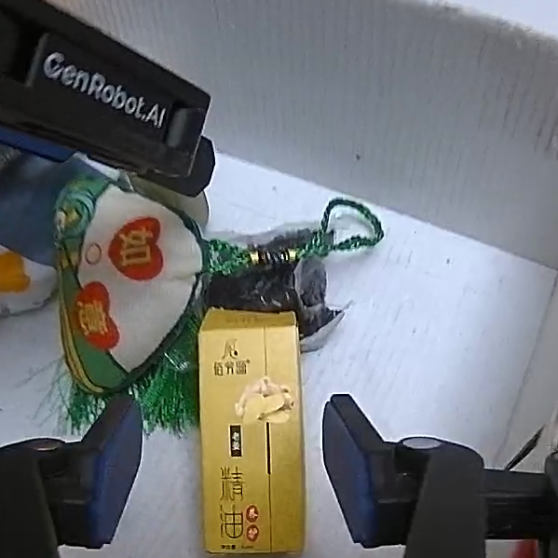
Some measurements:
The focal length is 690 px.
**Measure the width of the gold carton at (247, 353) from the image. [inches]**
1.2 inches

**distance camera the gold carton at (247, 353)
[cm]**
20.8 centimetres

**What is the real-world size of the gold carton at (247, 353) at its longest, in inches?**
2.9 inches

